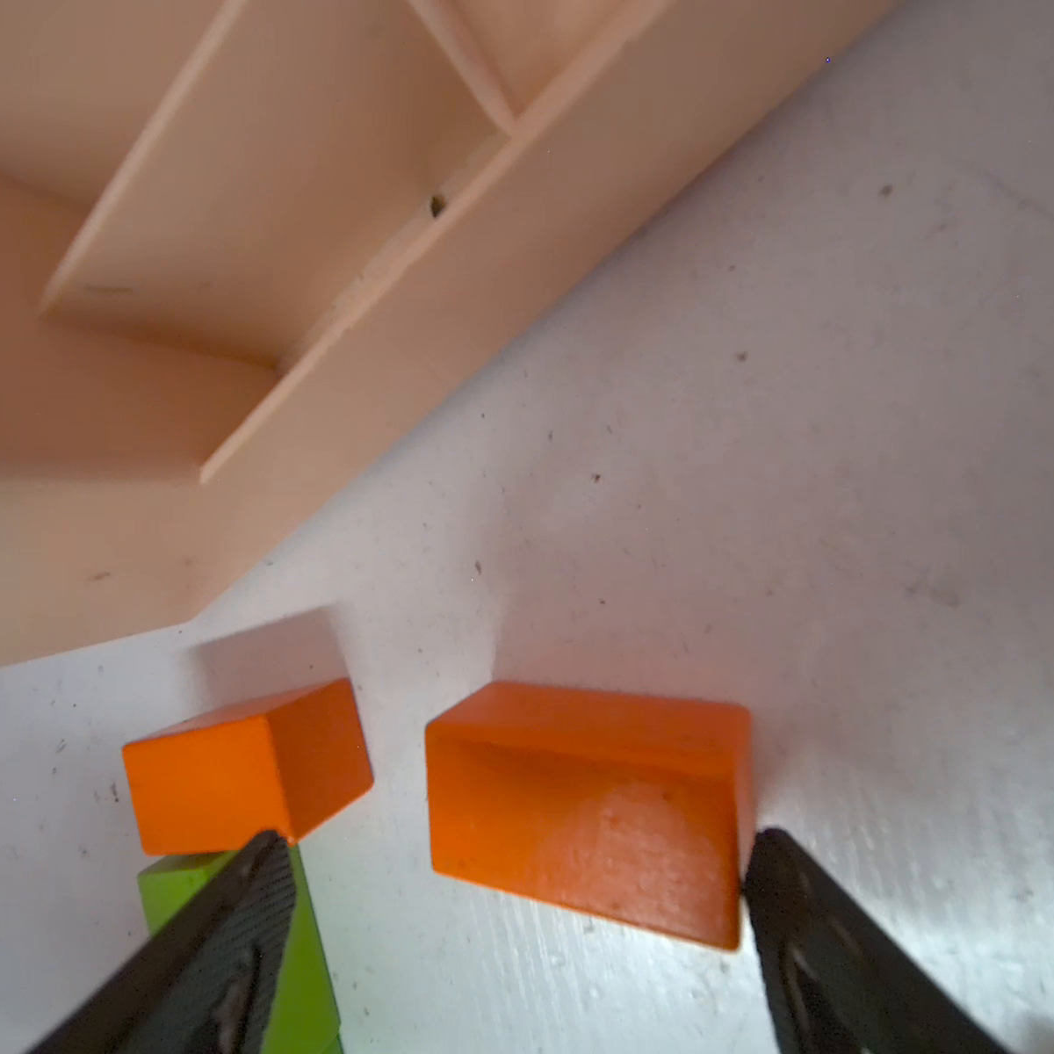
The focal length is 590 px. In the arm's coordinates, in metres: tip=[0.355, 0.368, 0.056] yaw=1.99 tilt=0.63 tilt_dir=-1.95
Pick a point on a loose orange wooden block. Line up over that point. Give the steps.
Loose orange wooden block: pixel (588, 813)
Spot straight below the gripper: (565, 820)
Error right in the picture ≈ 0.004 m
Error up in the picture ≈ 0.002 m
Picture right, in the arm's axes = (cos(yaw), sin(yaw)) = (cos(1.99), sin(1.99)) = (-0.407, 0.913)
Picture up, in the arm's axes = (-sin(yaw), cos(yaw)) = (-0.913, -0.407)
Move = error right * picture right + error up * picture up = 0.004 * (-0.407, 0.913) + 0.002 * (-0.913, -0.407) = (-0.003, 0.003) m
Target = tip + move = (0.355, 0.368) + (-0.003, 0.003) = (0.352, 0.371) m
Distance to move = sqrt((-0.003)^2 + 0.003^2) = 0.004 m
Already lined up (within 0.02 m)? 0.004 < 0.02, so yes
